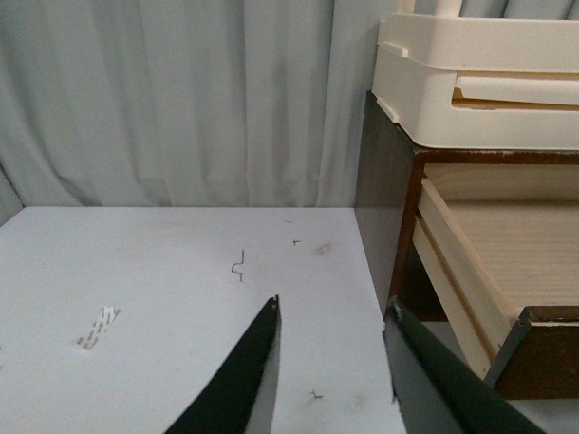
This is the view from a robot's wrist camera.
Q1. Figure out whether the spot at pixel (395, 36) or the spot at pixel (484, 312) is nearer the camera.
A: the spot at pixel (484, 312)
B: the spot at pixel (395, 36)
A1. A

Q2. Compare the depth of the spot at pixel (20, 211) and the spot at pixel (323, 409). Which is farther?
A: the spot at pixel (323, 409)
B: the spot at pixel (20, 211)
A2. B

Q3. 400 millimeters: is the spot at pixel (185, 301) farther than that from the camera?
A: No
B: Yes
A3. B

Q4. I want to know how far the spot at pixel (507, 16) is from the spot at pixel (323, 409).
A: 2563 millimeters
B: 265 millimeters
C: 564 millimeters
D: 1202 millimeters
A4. C

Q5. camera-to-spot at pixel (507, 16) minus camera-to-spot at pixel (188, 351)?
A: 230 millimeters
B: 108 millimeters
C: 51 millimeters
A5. B

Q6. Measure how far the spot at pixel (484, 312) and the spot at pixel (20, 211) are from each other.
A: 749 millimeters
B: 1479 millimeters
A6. A

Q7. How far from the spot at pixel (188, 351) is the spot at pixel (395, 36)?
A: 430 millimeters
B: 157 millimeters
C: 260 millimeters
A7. A

